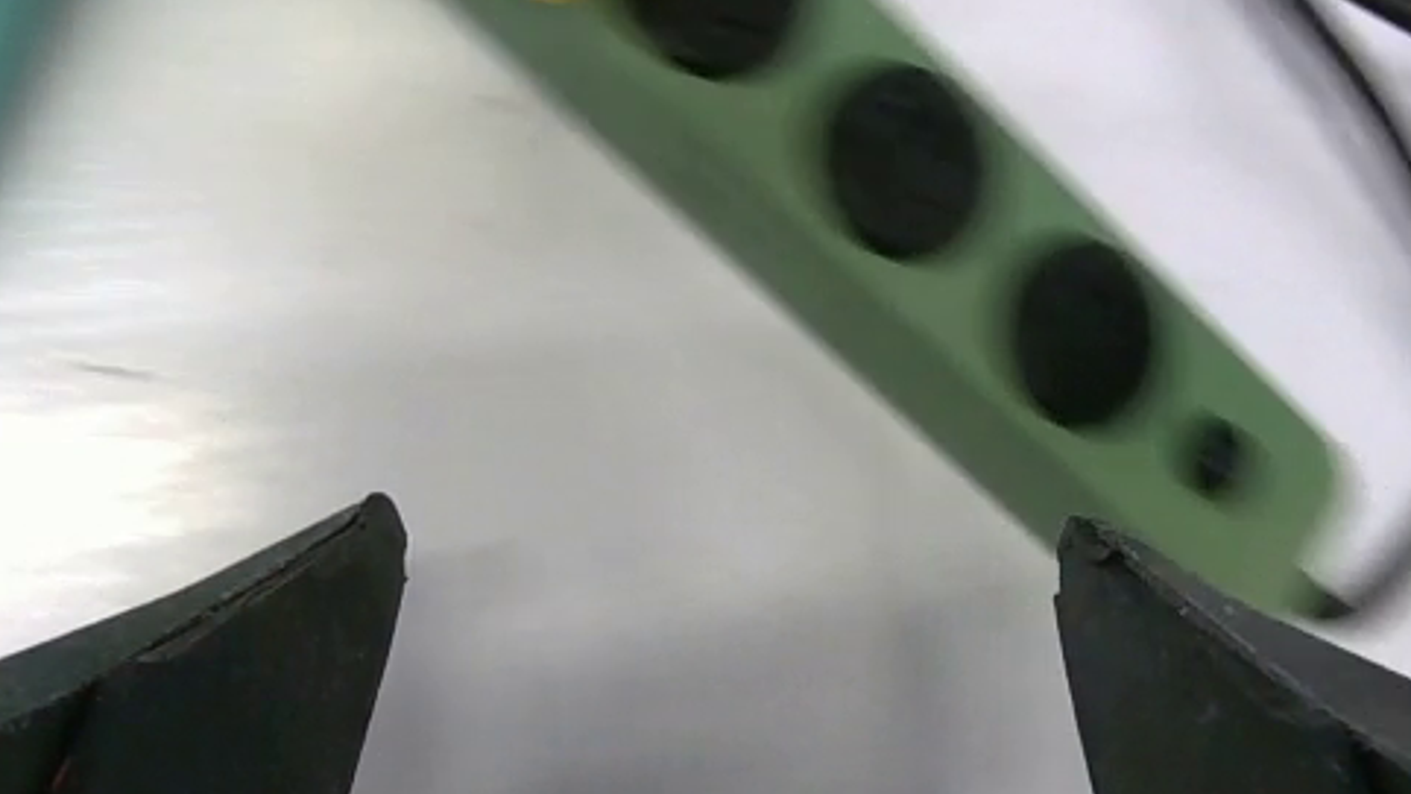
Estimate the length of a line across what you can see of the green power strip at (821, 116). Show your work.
Real size ~ 5.1 cm
Endpoints: (711, 236), (904, 27)
Apparent size = sqrt((904 - 711)**2 + (236 - 27)**2) = 284 px
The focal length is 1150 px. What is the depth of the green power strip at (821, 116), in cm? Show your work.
Depth = focal length * real size / apparent size = 1150 * 5.1 / 284 = 20.7 cm
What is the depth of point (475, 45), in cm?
20.6
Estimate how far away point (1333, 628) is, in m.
0.252
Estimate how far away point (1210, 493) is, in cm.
21.2
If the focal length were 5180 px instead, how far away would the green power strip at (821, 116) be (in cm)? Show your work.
Depth = focal length * real size / apparent size = 5180 * 5.1 / 284 = 93.0 cm
